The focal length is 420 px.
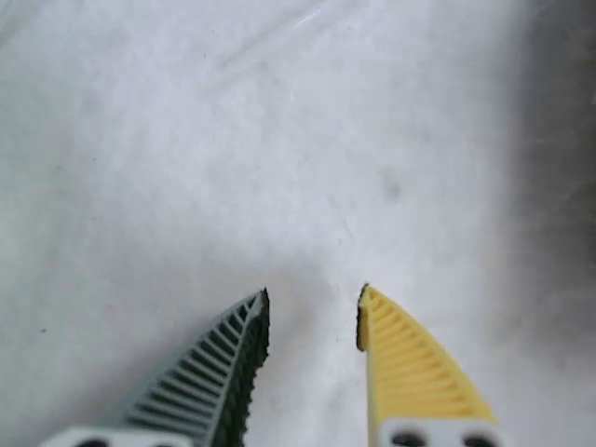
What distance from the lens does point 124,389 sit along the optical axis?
0.143 m

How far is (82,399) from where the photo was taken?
14.3 cm

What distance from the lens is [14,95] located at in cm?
15.8

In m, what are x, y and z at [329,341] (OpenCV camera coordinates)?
(0.011, 0.041, 0.149)

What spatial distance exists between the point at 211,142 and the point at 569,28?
147mm

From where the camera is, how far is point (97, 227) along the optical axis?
15.2 centimetres

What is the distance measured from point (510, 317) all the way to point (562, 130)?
0.241 ft

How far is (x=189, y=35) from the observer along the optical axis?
0.534 ft

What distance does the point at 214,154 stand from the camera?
157 millimetres

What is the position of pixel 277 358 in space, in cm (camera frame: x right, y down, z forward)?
(-0.7, 4.6, 14.7)

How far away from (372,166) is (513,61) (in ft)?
0.229

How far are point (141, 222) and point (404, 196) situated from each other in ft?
0.319

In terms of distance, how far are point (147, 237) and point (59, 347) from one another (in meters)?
0.048

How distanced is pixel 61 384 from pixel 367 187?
12.7cm

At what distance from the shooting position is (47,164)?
0.507 ft

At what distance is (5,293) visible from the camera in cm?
14.8

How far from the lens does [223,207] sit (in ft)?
0.505

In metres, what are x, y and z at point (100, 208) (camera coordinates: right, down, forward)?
(-0.072, -0.006, 0.153)
